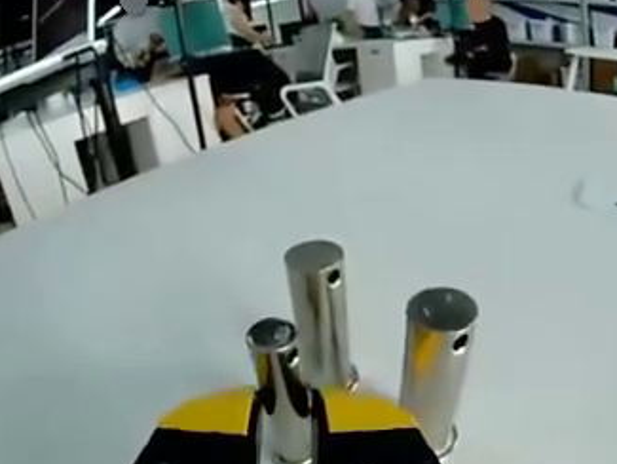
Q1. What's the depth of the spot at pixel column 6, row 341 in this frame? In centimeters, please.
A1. 19.1cm.

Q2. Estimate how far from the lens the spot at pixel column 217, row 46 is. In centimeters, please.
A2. 156.8cm.

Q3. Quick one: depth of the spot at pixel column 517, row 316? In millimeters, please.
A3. 179mm.

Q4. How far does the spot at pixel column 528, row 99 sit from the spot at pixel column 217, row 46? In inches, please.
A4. 53.1in.

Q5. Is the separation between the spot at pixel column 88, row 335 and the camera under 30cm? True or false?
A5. True.

